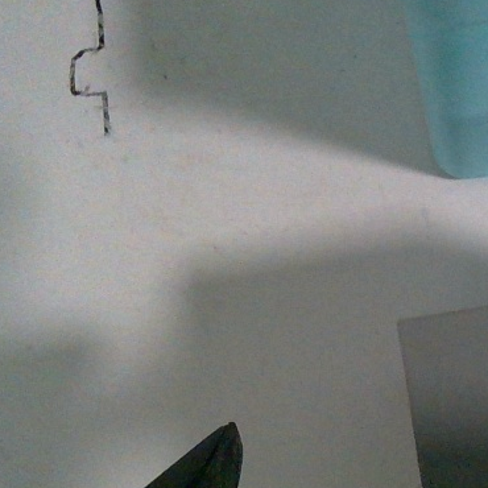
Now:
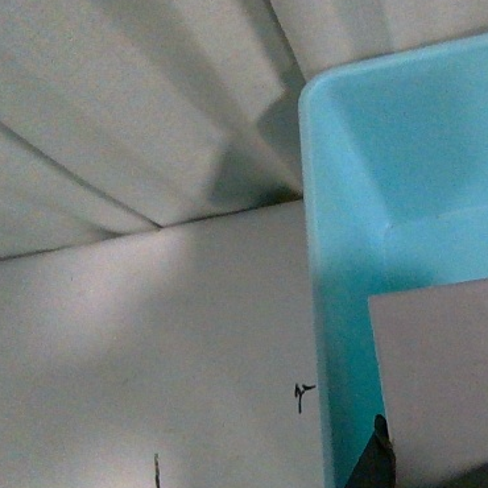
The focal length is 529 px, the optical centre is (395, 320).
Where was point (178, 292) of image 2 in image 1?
out of view
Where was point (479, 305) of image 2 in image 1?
moved
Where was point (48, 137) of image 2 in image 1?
out of view
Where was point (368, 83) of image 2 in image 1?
out of view
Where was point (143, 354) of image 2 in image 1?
out of view
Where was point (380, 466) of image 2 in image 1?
on the gripper
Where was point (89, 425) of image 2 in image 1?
out of view
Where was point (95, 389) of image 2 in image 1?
out of view
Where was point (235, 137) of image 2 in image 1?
out of view
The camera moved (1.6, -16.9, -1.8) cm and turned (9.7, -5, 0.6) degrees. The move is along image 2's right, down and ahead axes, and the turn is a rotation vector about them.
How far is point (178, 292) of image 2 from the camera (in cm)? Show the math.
Match in image 1: out of view, so can't triangulate
Depth by eye ~ 29.2 cm
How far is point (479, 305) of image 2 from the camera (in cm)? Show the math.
Match in image 1: it moved, so can't triangulate
Depth by eye ~ 9.8 cm
